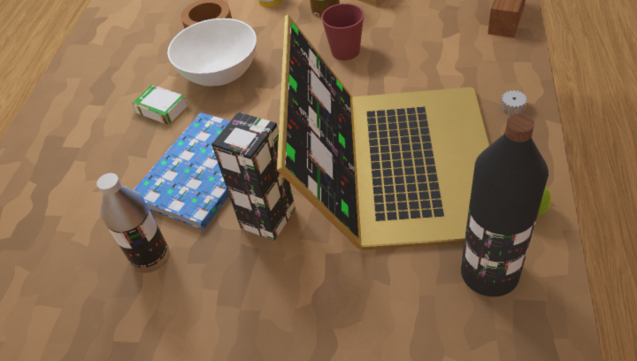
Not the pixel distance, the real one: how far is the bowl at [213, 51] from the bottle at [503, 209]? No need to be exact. 82 centimeters
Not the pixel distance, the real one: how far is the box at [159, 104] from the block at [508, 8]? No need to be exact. 73 centimeters
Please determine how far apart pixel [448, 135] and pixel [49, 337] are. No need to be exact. 74 centimeters
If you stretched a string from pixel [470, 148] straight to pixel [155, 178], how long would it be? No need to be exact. 56 centimeters
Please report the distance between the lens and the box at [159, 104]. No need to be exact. 121 centimeters
